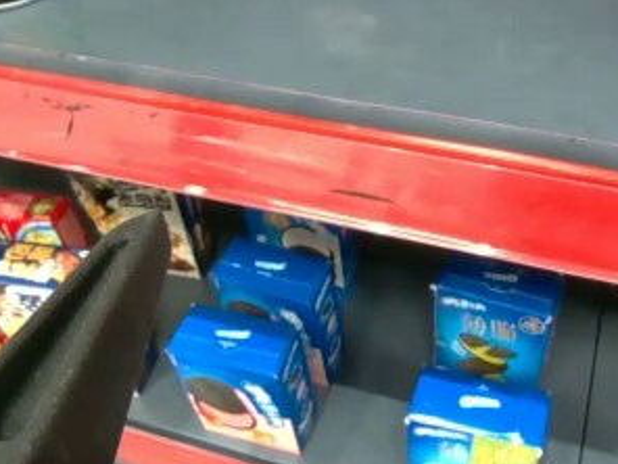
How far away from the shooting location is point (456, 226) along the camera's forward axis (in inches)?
9.73

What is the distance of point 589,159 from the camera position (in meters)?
0.22

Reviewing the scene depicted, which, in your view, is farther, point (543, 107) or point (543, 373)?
point (543, 373)

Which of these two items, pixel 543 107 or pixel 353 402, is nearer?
pixel 543 107

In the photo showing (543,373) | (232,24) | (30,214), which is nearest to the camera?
(232,24)

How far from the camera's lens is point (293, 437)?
57.9cm

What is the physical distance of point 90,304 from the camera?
0.327ft

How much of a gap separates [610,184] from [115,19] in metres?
0.24

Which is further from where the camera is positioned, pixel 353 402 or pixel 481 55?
pixel 353 402

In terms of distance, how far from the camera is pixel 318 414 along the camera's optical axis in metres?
0.63

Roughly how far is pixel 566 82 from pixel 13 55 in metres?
0.24

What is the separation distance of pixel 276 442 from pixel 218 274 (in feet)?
0.51

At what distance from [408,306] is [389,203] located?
0.44 meters

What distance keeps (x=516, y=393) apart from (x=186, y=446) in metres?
0.31

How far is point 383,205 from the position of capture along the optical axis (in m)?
0.26

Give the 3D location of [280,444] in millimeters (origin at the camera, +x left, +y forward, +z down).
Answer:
(23, 593, 184)

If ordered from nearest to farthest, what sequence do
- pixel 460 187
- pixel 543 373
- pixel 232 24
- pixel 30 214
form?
pixel 460 187, pixel 232 24, pixel 543 373, pixel 30 214

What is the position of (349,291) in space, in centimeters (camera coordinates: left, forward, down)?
(-4.3, 69.5, 6.1)

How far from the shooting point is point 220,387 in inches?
21.61

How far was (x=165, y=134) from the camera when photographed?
28.6 centimetres

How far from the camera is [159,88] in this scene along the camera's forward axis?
293mm

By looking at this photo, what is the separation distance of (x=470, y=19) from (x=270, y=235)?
1.261 ft

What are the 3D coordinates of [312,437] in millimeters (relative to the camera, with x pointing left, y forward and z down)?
(-4, 612, 185)
